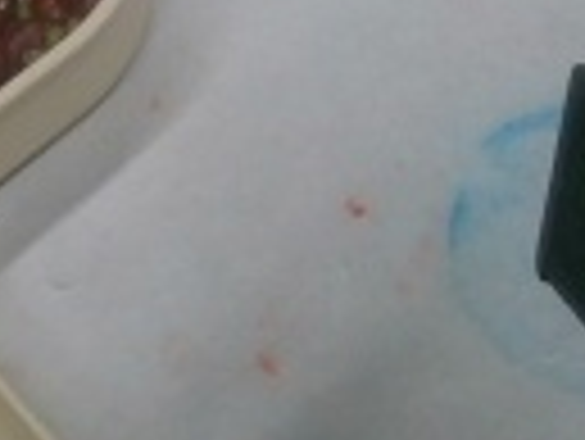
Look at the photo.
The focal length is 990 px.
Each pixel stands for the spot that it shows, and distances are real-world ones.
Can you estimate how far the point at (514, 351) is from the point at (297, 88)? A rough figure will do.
approx. 2 inches
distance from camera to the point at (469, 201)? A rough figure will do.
approx. 6 inches
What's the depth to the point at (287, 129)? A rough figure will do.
approx. 7 inches
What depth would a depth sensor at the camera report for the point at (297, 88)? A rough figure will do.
approx. 7 inches
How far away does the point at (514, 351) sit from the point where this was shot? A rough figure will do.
approx. 6 inches
